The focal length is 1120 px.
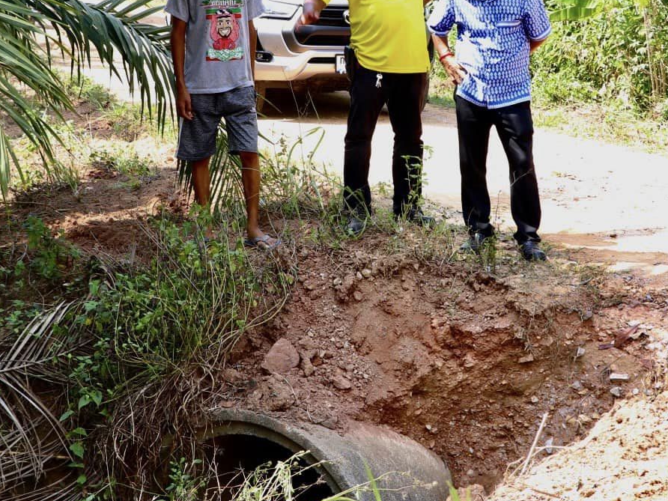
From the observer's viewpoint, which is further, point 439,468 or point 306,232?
point 306,232

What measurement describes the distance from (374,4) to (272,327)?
1.66m

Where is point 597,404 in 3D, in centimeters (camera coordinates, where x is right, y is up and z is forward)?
(112, -65, 474)

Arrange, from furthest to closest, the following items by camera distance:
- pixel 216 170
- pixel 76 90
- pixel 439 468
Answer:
pixel 76 90 > pixel 216 170 > pixel 439 468

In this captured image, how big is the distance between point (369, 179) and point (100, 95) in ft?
14.4

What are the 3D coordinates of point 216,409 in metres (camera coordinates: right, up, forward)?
(-0.50, -0.68, 4.86)

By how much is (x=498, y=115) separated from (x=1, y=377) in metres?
2.60

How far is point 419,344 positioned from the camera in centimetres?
521

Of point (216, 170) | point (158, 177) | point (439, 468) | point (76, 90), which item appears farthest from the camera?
point (76, 90)

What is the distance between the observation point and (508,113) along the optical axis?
5.43 m

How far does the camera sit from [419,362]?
5160 millimetres

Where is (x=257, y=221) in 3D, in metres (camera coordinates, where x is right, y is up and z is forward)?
(-0.40, 0.15, 5.82)

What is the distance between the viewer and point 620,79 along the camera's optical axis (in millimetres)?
11014

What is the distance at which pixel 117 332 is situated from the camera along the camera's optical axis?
16.5ft

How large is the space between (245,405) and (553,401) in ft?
4.42

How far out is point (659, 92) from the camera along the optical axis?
421 inches

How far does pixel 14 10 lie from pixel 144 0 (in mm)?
1408

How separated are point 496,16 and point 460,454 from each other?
2.09m

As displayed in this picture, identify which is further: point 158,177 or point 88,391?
point 158,177

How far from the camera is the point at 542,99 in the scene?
11.7 m

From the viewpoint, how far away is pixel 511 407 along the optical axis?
503 cm

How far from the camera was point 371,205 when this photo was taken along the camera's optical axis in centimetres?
601
